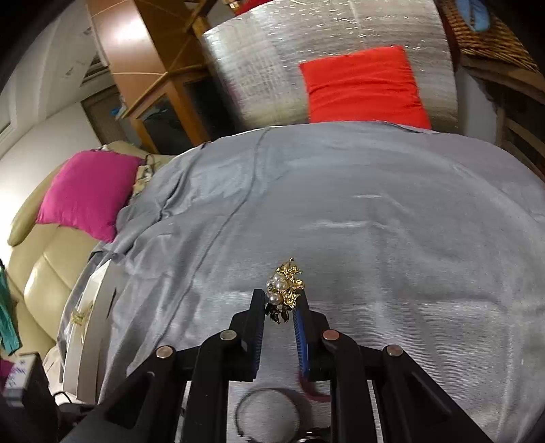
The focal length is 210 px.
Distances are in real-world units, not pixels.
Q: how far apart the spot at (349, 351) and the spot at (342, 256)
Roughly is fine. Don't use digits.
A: one hundred seventy-three millimetres
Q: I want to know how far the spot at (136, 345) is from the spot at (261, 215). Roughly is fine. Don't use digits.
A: three hundred one millimetres
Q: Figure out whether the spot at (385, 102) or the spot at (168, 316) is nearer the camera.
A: the spot at (168, 316)
